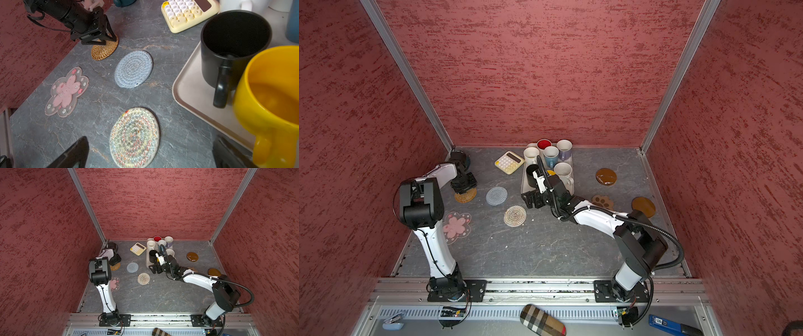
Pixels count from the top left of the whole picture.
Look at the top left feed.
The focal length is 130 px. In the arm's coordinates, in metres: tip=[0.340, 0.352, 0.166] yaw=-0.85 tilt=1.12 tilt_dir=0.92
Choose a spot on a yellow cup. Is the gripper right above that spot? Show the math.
Yellow cup: pixel (287, 102)
Where the gripper would land: (182, 155)
Error right in the picture ≈ 0.154 m
Error up in the picture ≈ 0.051 m
Picture right, in the arm's axes = (cos(yaw), sin(yaw)) = (cos(-0.85), sin(-0.85)) = (0.660, -0.751)
Picture up, in the arm's axes = (-sin(yaw), cos(yaw)) = (0.751, 0.660)
Move = error right × picture right + error up × picture up = 0.154 × (0.660, -0.751) + 0.051 × (0.751, 0.660) = (0.140, -0.082) m
Goal = tip + move = (0.340, 0.352) + (0.140, -0.082) = (0.480, 0.270) m
Length of the move = √(0.140² + (-0.082)²) = 0.162 m
Lined up (within 0.02 m)? 0.162 ≥ 0.02, so no
